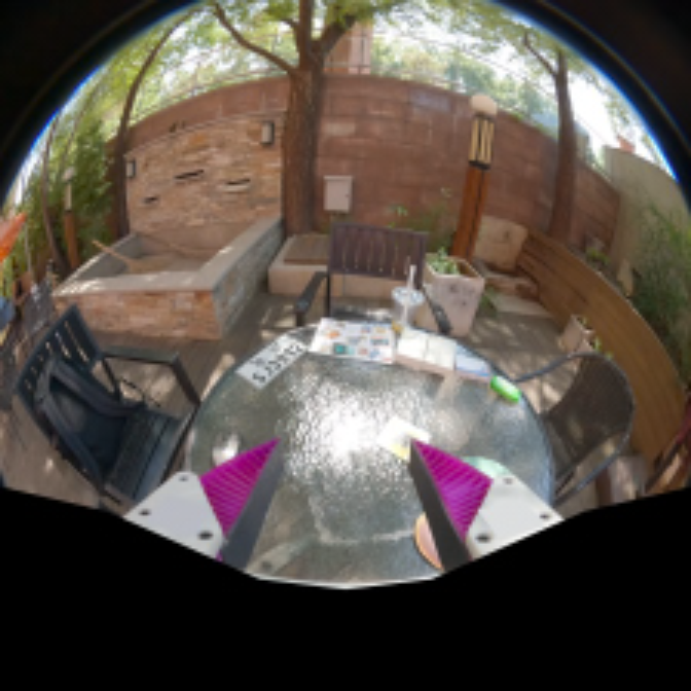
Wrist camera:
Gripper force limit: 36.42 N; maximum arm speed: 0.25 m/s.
From the camera, how far is the planter at x=455, y=288?
=> The planter at x=455, y=288 sits about 1.78 meters away.
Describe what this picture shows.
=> A gripper with two magenta-sided fingers reaches over a patio table holding papers and a drink cup, with chairs, trees and a walled garden area around it.
please estimate depth for the brick wall at x=371, y=155
=> I'd say 2.68 meters.
Determine whether the flat sheet at x=365, y=340 or the point at x=121, y=285 is closer to the camera.
=> Looks like the flat sheet at x=365, y=340.
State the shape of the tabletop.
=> The tabletop is round.
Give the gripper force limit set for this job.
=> The gripper force limit is 36.42 N.
what depth is the point at x=405, y=303 at
=> 0.69 meters from the camera.
